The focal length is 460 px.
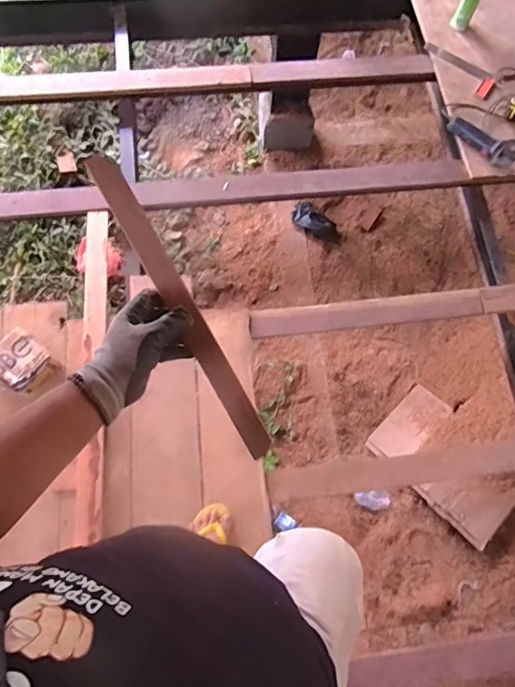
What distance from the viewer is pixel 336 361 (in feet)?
7.71

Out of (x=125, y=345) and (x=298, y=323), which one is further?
(x=298, y=323)

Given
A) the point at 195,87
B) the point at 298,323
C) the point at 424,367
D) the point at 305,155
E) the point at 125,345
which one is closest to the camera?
the point at 125,345

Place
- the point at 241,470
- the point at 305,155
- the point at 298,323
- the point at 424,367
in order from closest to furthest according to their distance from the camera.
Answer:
the point at 241,470, the point at 298,323, the point at 424,367, the point at 305,155

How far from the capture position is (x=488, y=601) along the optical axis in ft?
6.82

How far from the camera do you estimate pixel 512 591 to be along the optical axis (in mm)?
2095

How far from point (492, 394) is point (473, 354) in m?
0.23

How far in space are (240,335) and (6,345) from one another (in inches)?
26.09

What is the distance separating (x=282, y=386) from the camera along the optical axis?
7.354ft

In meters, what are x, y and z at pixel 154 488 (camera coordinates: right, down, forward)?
(-0.295, 0.416, 1.323)

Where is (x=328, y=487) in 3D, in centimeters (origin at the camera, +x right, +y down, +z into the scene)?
(20.2, 41.0, 131.3)

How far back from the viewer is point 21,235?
2543 mm

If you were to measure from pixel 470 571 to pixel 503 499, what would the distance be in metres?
0.36

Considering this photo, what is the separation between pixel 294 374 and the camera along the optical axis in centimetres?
225.9

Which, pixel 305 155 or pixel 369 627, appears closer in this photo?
pixel 369 627

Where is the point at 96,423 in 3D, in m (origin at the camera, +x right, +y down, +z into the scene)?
(-0.164, 0.082, 0.469)

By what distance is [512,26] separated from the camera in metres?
1.86

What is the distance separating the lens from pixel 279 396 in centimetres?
223.3

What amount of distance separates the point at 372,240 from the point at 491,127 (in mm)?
913

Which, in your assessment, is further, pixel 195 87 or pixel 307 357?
pixel 307 357

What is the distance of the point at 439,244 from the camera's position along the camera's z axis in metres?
2.52

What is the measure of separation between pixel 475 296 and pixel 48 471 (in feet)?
4.69

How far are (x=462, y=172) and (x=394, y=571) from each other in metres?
1.70
